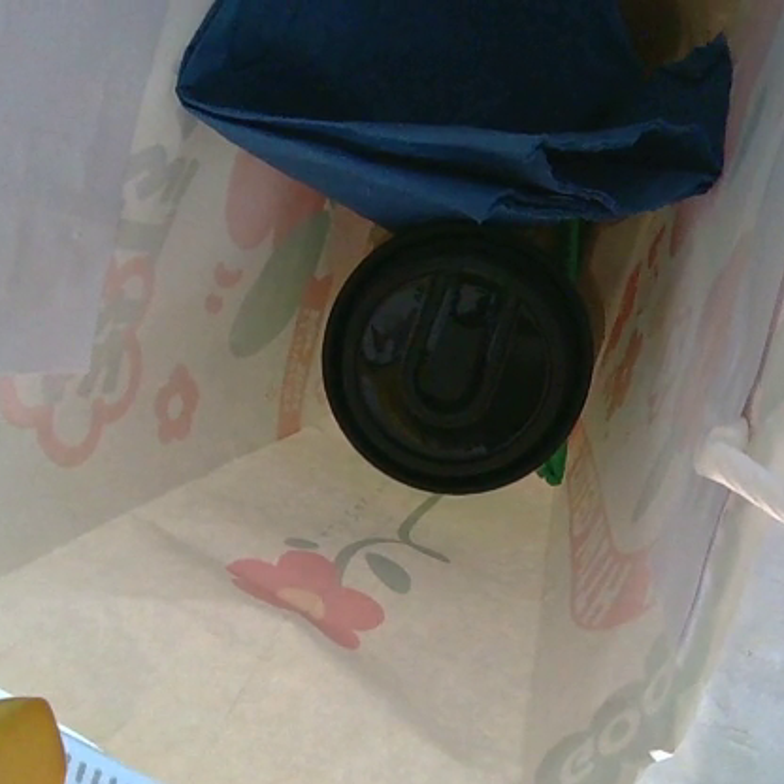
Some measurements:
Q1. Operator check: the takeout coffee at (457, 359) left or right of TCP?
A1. right

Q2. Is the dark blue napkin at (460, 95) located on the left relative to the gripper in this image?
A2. No

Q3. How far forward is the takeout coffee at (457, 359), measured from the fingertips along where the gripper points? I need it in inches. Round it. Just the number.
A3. 6

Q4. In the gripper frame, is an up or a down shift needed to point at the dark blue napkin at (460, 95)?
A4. up

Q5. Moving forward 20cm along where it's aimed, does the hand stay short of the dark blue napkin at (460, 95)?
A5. No

